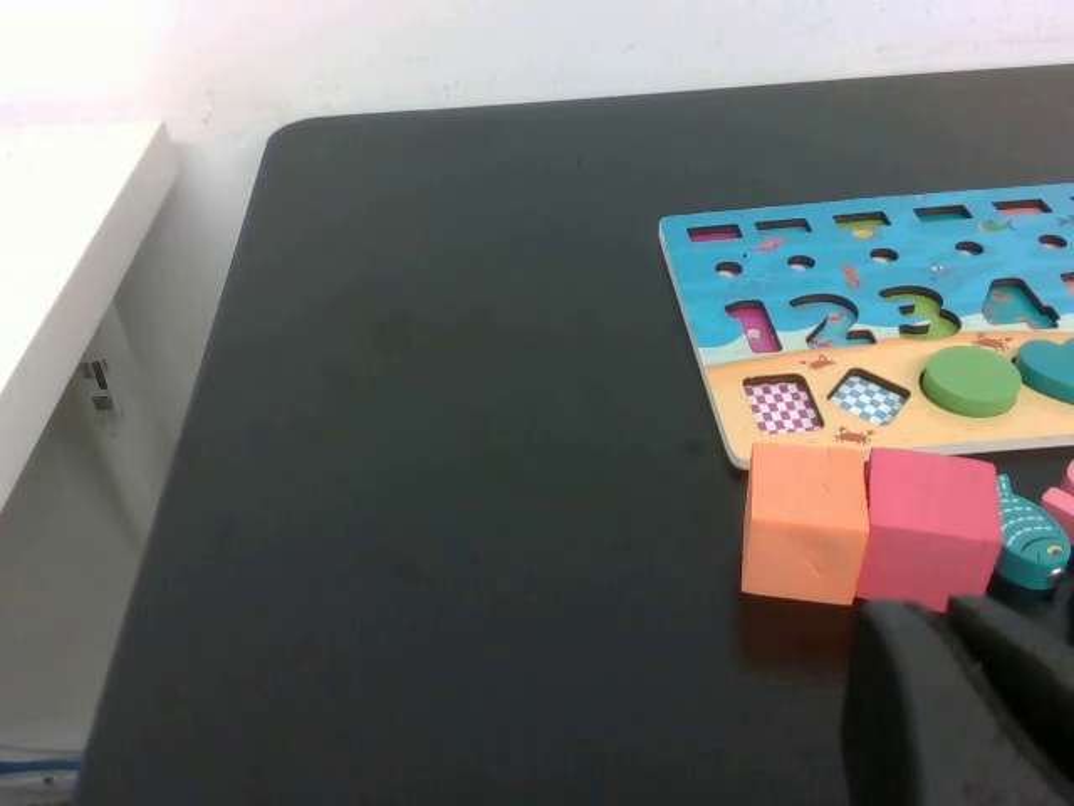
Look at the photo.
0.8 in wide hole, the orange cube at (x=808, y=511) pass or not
No.
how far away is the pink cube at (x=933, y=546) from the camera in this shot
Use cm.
The pink cube at (x=933, y=546) sits about 32.1 cm away.
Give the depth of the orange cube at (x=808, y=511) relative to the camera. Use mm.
Approximately 328 mm.
